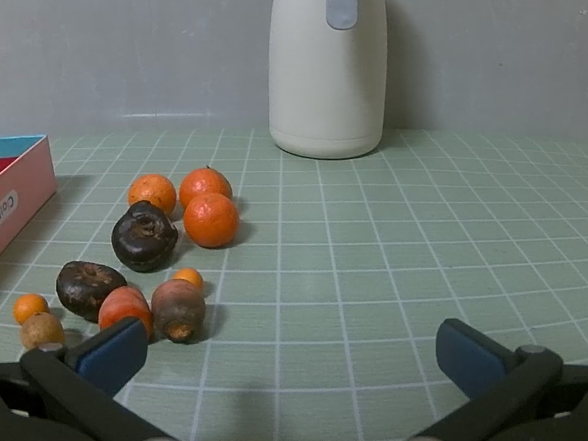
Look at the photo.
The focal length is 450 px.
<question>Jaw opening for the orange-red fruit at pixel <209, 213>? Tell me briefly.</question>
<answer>Looks like 0.039 m.</answer>
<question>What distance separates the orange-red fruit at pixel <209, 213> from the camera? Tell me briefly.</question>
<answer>0.305 m.</answer>
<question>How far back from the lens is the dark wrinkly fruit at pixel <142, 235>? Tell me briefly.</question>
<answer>Its depth is about 0.291 m.</answer>
